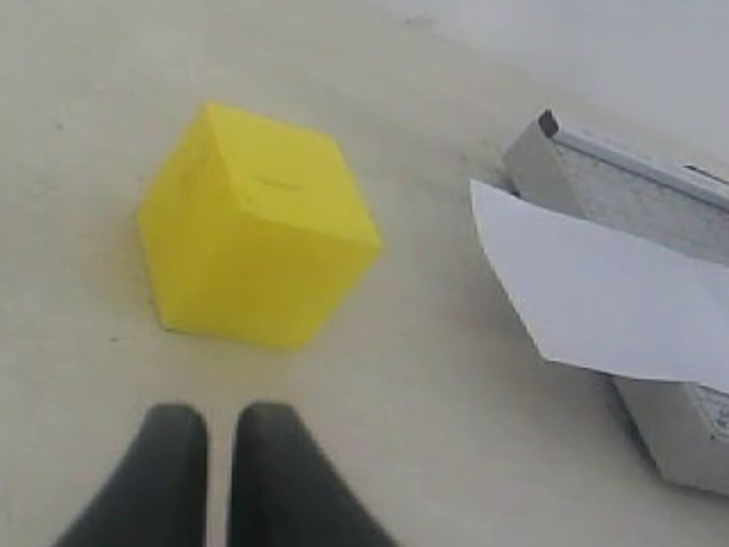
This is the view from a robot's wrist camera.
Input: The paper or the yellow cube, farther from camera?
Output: paper
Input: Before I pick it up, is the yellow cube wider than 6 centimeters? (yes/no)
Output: Yes.
